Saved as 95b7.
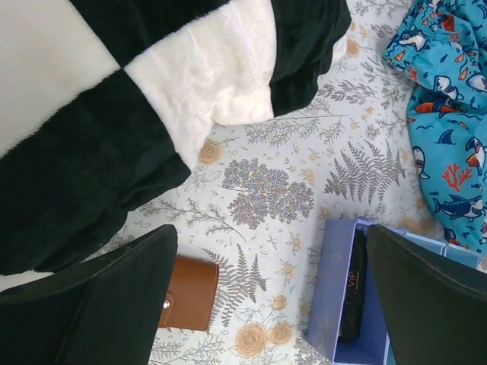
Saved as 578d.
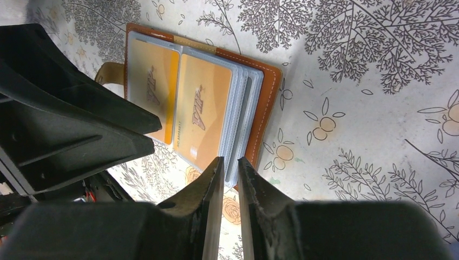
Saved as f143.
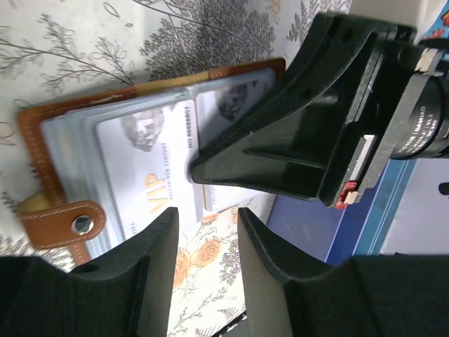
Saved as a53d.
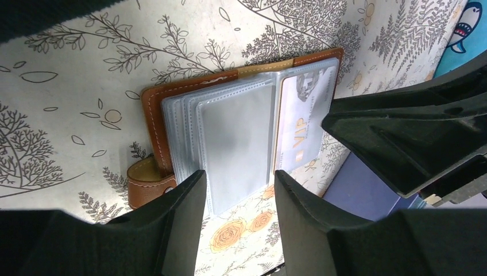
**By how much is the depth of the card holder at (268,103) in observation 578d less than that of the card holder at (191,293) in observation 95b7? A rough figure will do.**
0.20 m

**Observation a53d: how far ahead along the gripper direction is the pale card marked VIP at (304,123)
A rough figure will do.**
0.06 m

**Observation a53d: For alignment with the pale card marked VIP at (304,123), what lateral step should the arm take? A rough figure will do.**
0.05 m right

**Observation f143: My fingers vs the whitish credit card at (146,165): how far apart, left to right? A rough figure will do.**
0.04 m left

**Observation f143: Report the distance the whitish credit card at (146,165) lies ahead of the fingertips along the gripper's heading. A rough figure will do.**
0.03 m

